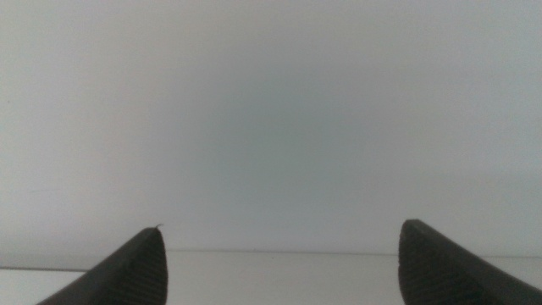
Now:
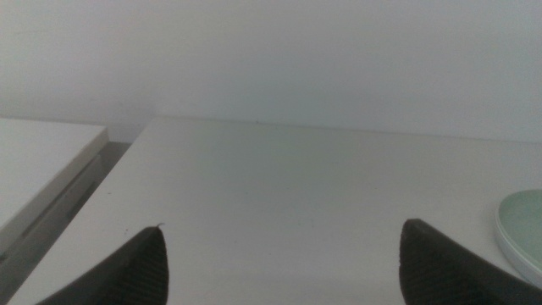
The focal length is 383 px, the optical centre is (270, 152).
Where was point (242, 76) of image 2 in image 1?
[240, 213]
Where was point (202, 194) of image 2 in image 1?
out of view
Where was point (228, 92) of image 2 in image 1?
[227, 226]
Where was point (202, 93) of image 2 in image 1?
[204, 228]
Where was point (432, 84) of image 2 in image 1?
[413, 209]
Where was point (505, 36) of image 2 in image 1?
[477, 169]
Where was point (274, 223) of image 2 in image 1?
out of view
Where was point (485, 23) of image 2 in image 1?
[458, 161]
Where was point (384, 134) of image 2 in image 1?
[374, 251]
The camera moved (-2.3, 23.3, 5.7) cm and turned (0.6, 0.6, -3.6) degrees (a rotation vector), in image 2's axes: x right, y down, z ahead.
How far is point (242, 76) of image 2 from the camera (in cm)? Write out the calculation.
Same point in image 1: (240, 213)
Lens distortion: small
With the camera's turn undone = (240, 213) rotated by (-0.6, -0.6, 3.6) degrees = (232, 215)
Disparity in y = 215 - 76 = 139 px
Pixels from centre = 215 - 152 = 63 px
Depth = (focal length · move down - pixels from centre · move ahead) / disparity = (383 · 23.3 - 63 · 5.7) / 139 = (8923.9 - 359.1) / 139 = 8564.8 / 139 = 61.6 cm
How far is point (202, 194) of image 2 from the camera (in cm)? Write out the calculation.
Same point in image 1: out of view, so can't triangulate
Depth ≈ 45.2 cm
